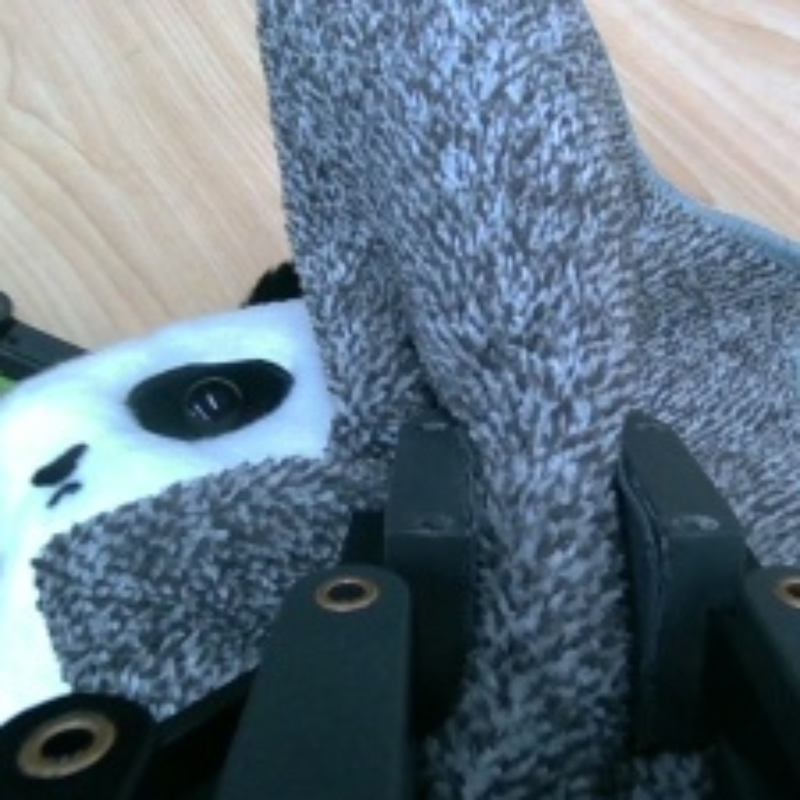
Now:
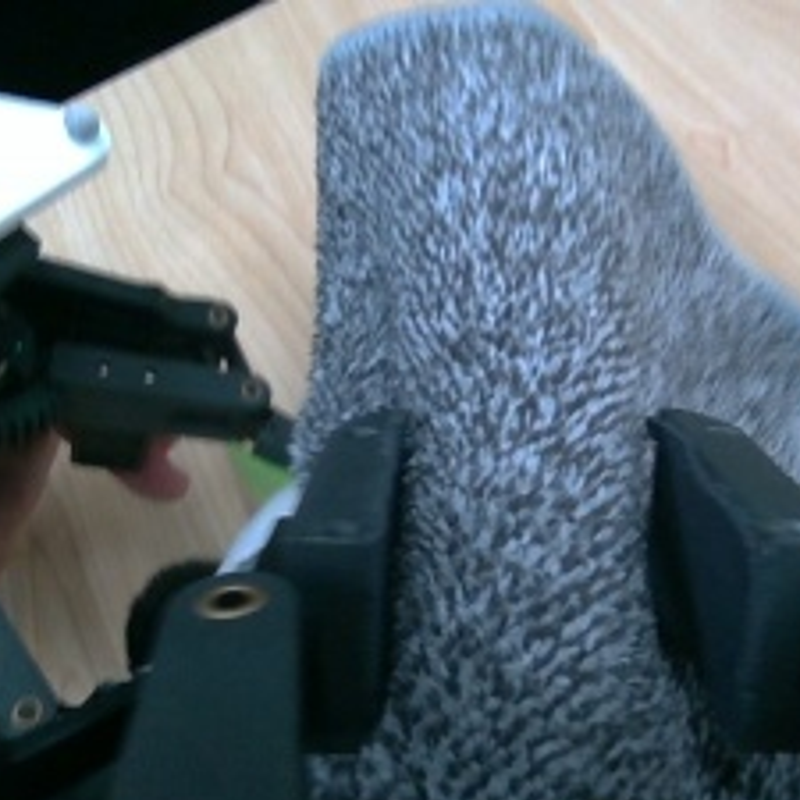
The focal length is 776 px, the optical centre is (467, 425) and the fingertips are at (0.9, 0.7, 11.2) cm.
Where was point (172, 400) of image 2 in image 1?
out of view
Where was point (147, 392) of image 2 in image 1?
out of view
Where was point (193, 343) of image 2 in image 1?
out of view
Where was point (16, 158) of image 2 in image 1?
out of view
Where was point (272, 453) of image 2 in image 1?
[12, 368]
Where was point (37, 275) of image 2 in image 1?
out of view
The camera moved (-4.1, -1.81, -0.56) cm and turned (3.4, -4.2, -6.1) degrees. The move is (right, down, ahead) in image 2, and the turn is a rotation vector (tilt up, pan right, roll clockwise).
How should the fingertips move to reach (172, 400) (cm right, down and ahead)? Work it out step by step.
Match in image 1: out of view, so can't triangulate
Depth by eye ≈ 17.6 cm
Right of the camera = (x − centre x) × depth ÷ focal length = (172 − 467) × 17.6 ÷ 776 = -6.7 cm
Down from the camera = (y − centre y) × depth ÷ focal length = (400 − 425) × 17.6 ÷ 776 = -0.6 cm
Offset = (right, down, depth) − fingertips = (-6.7, -0.6, 17.6) − (0.9, 0.7, 11.2) = (-7.6, -1.3, 6.4) cm
Is that point where the fingertips would close? no
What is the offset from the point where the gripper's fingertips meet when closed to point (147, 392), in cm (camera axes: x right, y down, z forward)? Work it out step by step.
Match in image 1: out of view, so can't triangulate
Depth by eye ≈ 17.3 cm
Right of the camera = (x − centre x) × depth ÷ focal length = (147 − 467) × 17.3 ÷ 776 = -7.1 cm
Down from the camera = (y − centre y) × depth ÷ focal length = (392 − 425) × 17.3 ÷ 776 = -0.7 cm
Offset = (right, down, depth) − fingertips = (-7.1, -0.7, 17.3) − (0.9, 0.7, 11.2) = (-8.0, -1.4, 6.1) cm
Is that point where the fingertips would close? no
